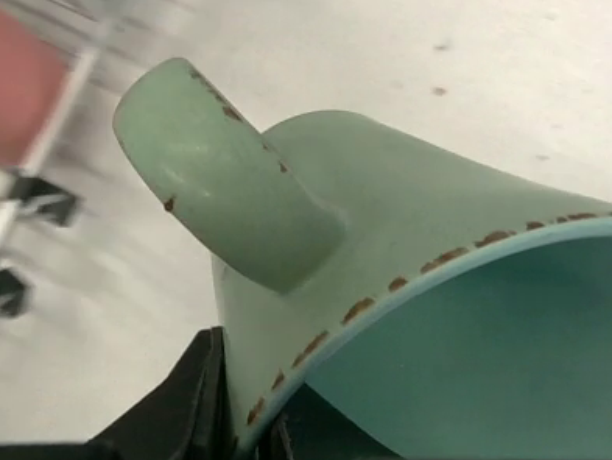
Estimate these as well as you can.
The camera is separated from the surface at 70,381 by 36.5 centimetres.
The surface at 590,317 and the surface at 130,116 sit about 11.1 centimetres from each other.
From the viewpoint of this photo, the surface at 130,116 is 9.8 centimetres away.
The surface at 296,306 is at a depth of 10.2 centimetres.
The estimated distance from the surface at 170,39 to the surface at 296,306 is 31.6 centimetres.
